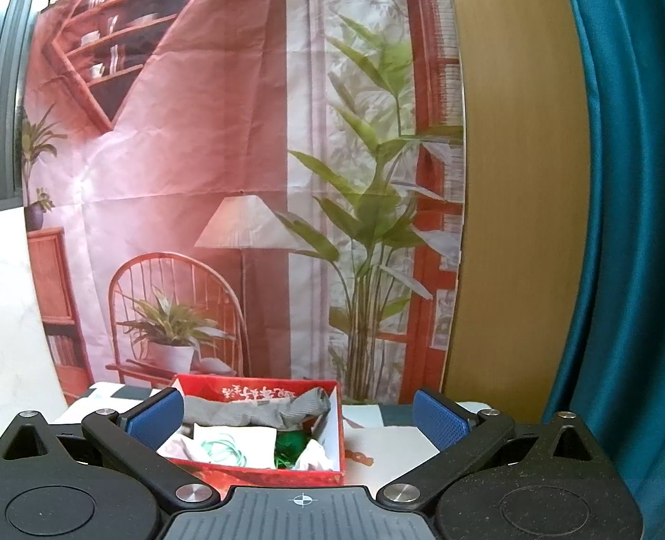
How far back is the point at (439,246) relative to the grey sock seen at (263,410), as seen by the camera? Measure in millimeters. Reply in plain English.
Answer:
Relative to the camera, the point at (439,246) is deeper than the grey sock seen at (263,410) by 195 millimetres.
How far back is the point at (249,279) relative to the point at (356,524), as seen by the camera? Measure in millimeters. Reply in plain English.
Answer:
Relative to the camera, the point at (249,279) is deeper than the point at (356,524) by 777 millimetres.
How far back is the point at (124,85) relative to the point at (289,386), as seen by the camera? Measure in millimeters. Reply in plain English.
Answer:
Relative to the camera, the point at (124,85) is deeper than the point at (289,386) by 100 millimetres.
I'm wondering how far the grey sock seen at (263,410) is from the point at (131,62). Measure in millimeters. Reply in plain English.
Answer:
The estimated distance from the grey sock seen at (263,410) to the point at (131,62) is 901 millimetres.
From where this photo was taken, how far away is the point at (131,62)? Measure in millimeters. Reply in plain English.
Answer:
From where the picture was taken, the point at (131,62) is about 694 millimetres away.
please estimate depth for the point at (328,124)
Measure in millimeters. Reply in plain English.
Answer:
In this image, the depth of the point at (328,124) is roughly 733 millimetres.
